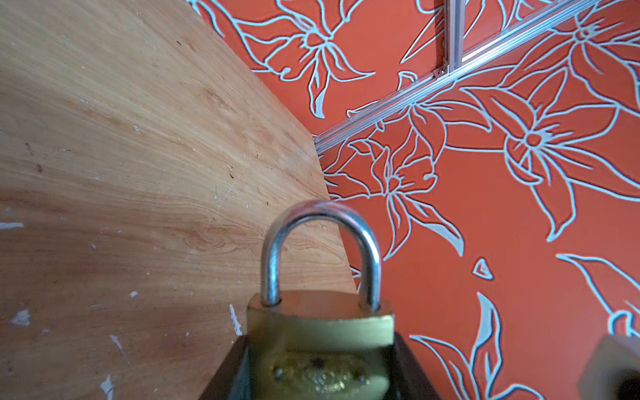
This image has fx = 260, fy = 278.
between point (112, 274) and point (523, 56) which is further from camera
Answer in JSON.
=> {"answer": "point (523, 56)"}
Point (536, 118) further away than point (385, 95)? Answer in JSON.
=> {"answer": false}
Check: point (620, 37) nearer than 0.4 meters to camera? Answer in JSON.
=> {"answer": false}
I want the one farther from the camera, point (311, 141) or point (94, 4). Answer in JSON.
=> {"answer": "point (311, 141)"}
